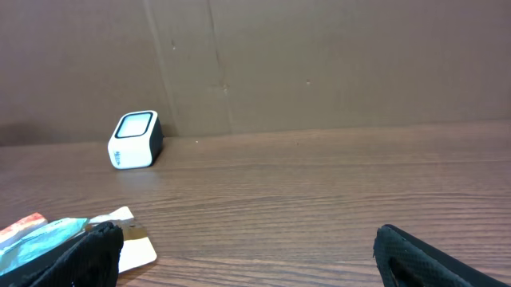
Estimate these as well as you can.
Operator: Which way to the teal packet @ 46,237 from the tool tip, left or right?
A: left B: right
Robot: A
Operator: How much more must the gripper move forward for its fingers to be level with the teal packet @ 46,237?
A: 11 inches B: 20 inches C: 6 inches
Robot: C
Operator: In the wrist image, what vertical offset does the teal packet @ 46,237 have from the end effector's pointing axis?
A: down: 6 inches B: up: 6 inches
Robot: A
